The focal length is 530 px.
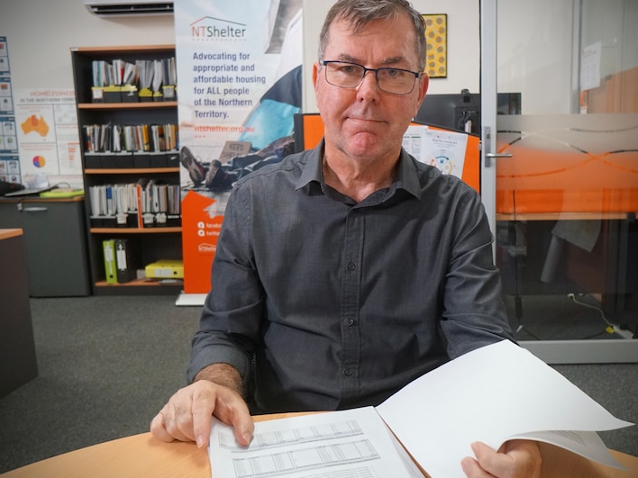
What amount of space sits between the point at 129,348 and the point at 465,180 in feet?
6.78

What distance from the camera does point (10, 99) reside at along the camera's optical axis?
14.4 ft

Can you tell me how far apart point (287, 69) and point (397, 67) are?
2884mm

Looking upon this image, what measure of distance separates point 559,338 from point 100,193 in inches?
131

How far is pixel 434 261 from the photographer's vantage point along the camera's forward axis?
3.44 ft

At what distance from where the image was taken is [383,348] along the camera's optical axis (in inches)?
40.9

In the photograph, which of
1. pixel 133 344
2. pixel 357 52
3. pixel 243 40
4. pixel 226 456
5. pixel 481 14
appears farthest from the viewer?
pixel 243 40

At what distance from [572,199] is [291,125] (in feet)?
6.37

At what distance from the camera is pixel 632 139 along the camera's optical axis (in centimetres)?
257

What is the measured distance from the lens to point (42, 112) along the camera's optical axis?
4359mm

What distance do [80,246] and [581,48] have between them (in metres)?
3.58

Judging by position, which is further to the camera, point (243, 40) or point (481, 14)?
point (243, 40)

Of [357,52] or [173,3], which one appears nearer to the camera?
[357,52]

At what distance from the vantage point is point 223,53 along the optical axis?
12.1 feet

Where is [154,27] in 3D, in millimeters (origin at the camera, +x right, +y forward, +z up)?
(-1312, 4248, 1690)

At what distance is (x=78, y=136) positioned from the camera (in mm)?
4229

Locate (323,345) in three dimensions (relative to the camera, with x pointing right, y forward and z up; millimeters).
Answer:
(8, 1052, -211)

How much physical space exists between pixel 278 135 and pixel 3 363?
2.22 meters

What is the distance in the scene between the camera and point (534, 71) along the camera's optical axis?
258 centimetres

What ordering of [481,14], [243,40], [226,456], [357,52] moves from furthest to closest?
[243,40] → [481,14] → [357,52] → [226,456]

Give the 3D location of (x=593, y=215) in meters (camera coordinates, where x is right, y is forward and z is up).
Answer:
(1.38, 2.67, 0.12)

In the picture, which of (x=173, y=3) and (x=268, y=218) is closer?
(x=268, y=218)

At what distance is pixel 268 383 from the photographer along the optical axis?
1.09 meters
